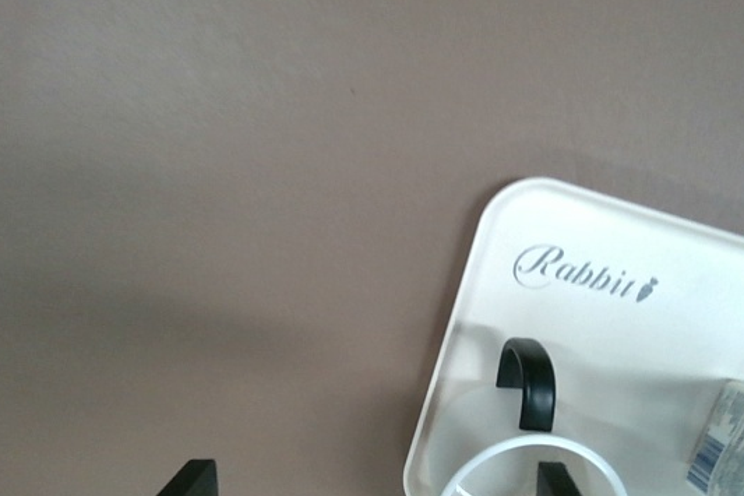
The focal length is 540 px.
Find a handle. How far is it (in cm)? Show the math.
Location: (525, 365)
Opposite edges: (525, 338), (525, 429)
Apparent span = 429 − 338 = 91 px
True span ≈ 4.7 cm
Depth = focal length × true span ÷ apparent span = 540 × 4.7 ÷ 91 = 27.9 cm
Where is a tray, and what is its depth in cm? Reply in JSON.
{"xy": [652, 308], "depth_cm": 32.7}
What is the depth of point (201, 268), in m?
0.314
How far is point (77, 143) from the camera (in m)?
0.299
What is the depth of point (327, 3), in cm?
29.1
